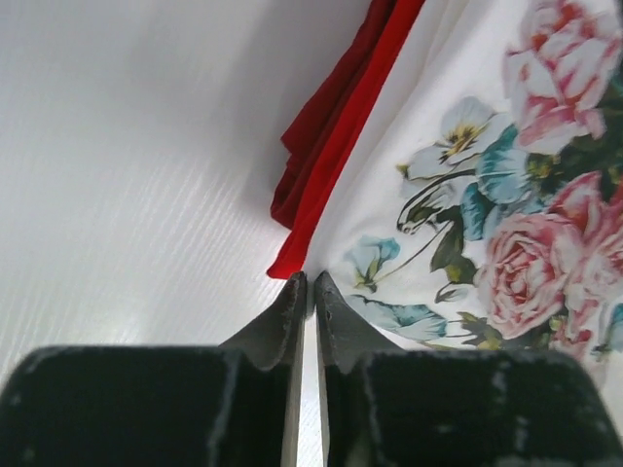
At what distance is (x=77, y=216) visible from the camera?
0.574 ft

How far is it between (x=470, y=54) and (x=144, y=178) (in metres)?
0.15

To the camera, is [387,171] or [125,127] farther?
[125,127]

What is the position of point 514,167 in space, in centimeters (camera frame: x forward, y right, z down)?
(20.7, 11.2, -3.5)

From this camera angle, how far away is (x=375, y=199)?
142 mm

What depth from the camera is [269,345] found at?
0.08 metres

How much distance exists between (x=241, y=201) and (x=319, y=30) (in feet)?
0.28

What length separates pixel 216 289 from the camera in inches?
8.12

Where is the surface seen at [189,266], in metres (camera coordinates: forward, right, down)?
(0.197, -0.064, 0.018)

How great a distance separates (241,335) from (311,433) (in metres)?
0.22

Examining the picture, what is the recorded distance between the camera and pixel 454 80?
135 mm

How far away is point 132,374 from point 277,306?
73mm

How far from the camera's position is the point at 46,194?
16.9 cm

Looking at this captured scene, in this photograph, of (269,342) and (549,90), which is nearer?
(269,342)

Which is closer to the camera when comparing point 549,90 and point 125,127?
point 125,127

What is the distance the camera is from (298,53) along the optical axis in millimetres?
167

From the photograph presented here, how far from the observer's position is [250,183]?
187mm
